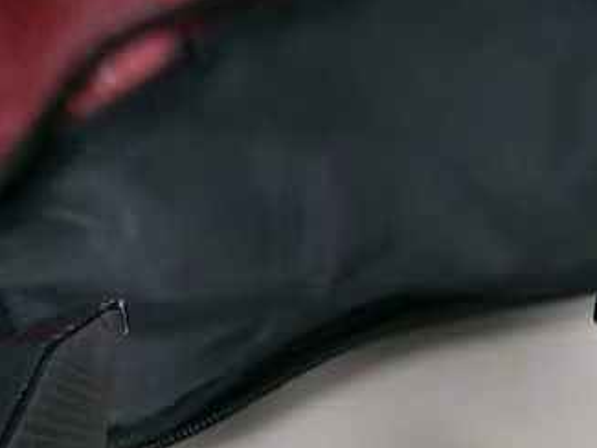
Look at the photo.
[request] What's the 3D distance the spot at pixel (353, 270) to the spot at pixel (324, 188)? Roughly is fine.
[reply] Around 0.03 m.
[request] Camera-to-spot at pixel (353, 270) range? Roughly is fine.
[reply] Around 0.19 m.
[request] Please report the distance between the lens and the spot at pixel (217, 344). Roughly is fine.
[reply] Around 0.18 m.
[request] Tell me the distance between the spot at pixel (452, 239) and the spot at pixel (542, 103). Roughly is fine.
[reply] Around 0.06 m.
[request] So how far is the spot at pixel (217, 344) from the spot at pixel (140, 177)? Roughly is fine.
[reply] Around 0.06 m.
[request] What's the camera's distance to the spot at pixel (140, 177)? Roughly is fine.
[reply] Around 0.22 m.
